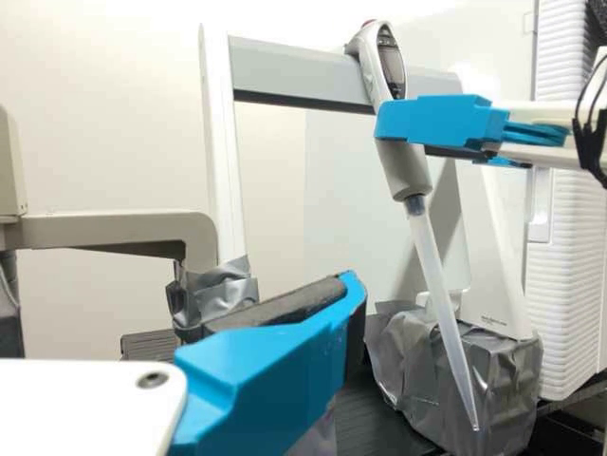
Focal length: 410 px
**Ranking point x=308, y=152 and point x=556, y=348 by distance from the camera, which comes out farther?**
point x=308, y=152

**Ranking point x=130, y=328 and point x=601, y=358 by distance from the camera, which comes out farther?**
point x=130, y=328

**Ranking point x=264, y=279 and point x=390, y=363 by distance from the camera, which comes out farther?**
point x=264, y=279

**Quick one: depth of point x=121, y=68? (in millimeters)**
853 millimetres

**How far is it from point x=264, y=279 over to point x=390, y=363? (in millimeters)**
564 millimetres

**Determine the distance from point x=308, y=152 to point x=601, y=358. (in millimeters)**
473 millimetres

